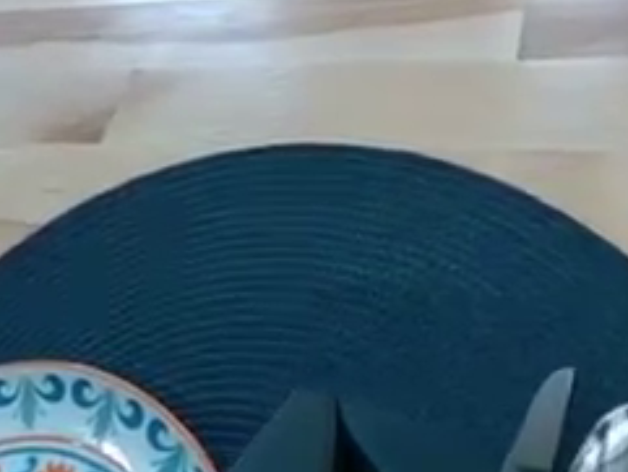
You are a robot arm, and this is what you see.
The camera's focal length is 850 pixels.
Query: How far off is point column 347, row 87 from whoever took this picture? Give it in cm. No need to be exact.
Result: 39 cm.
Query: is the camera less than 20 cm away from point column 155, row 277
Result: No.
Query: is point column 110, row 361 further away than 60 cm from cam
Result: No.
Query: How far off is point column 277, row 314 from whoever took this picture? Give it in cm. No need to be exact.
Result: 33 cm.
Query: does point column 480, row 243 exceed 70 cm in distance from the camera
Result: No.
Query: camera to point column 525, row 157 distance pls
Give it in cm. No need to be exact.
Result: 34 cm.
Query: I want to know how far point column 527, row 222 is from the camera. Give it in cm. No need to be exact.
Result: 32 cm.
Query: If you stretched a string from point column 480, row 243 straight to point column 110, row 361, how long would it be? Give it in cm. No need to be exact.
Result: 15 cm.
